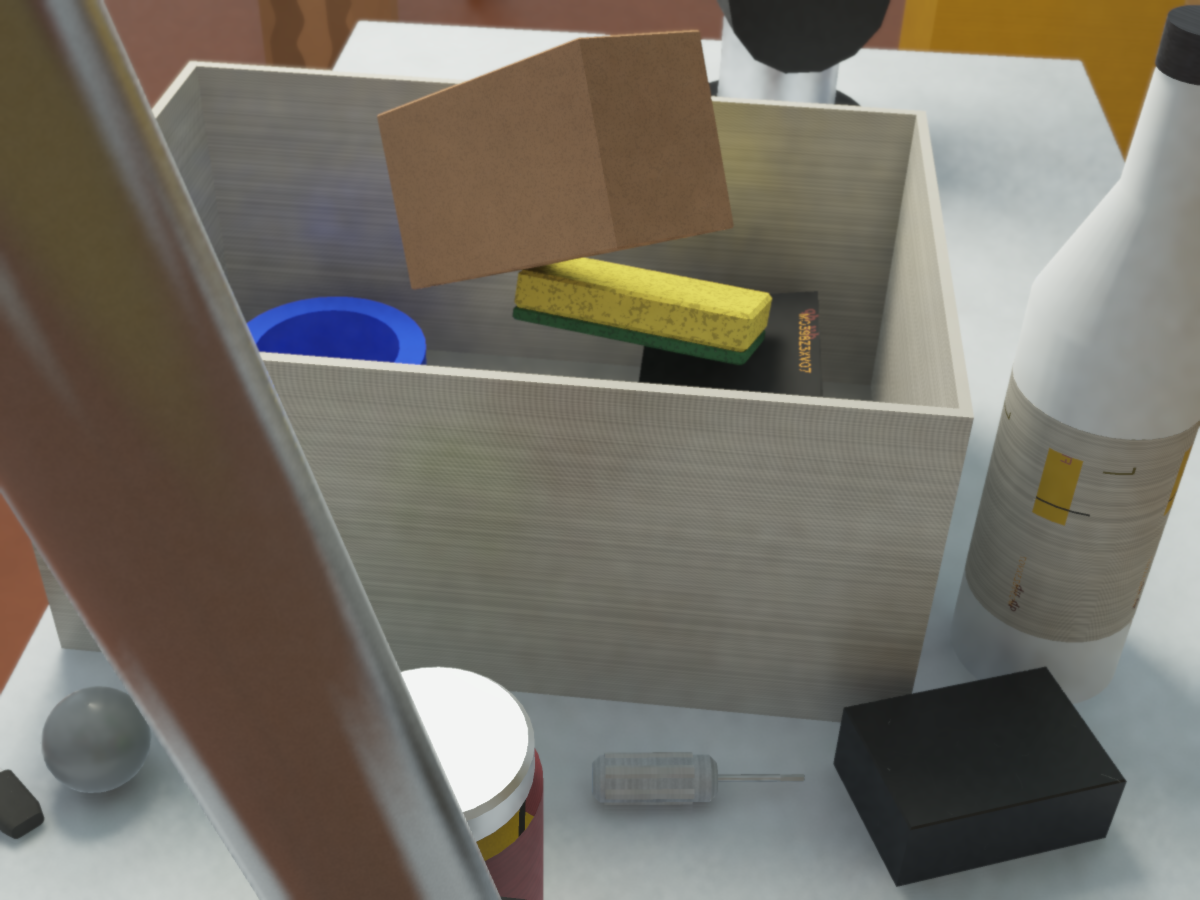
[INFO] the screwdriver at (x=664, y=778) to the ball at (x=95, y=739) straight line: 0.23m
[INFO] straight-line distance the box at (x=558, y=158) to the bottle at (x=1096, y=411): 0.23m
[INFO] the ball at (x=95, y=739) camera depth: 0.59m
